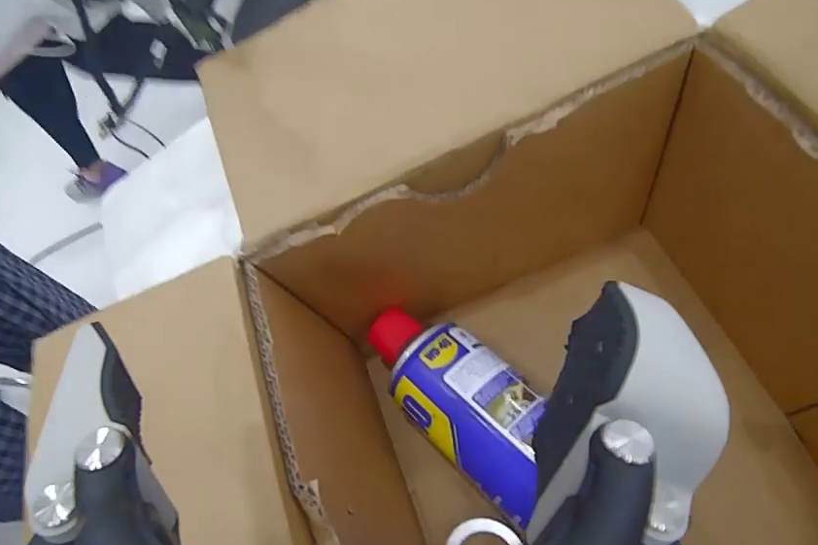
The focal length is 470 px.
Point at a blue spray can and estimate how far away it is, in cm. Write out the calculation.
Pixel: (461, 408)
Endpoints: (430, 443), (507, 363)
Apparent size = √((507 - 430)² + (443 - 363)²) = 111 px
Physical size ≈ 6.3 cm
Distance from the camera = focal length · physical size / apparent size = 470 · 6.3 / 111 = 26.7 cm
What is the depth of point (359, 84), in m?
0.234
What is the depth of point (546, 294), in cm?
31.9
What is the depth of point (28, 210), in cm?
172.3
